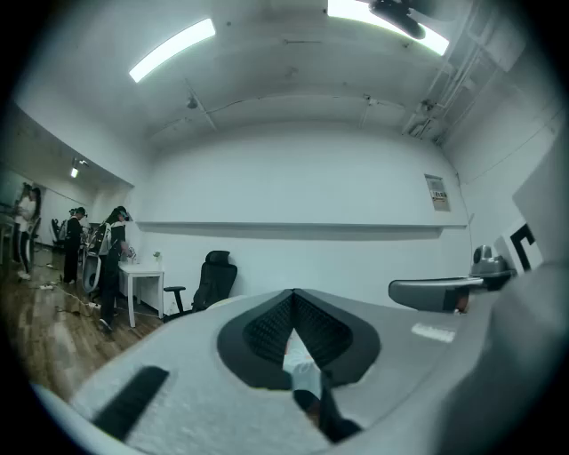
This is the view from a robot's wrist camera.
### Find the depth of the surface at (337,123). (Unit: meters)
1.627 m.

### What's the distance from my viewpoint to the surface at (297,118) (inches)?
65.4 in.

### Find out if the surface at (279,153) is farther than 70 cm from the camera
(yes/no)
Yes.

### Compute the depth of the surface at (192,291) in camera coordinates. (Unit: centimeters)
145.3 cm.

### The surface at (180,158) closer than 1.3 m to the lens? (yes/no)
No.

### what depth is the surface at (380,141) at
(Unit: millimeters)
1490 mm.

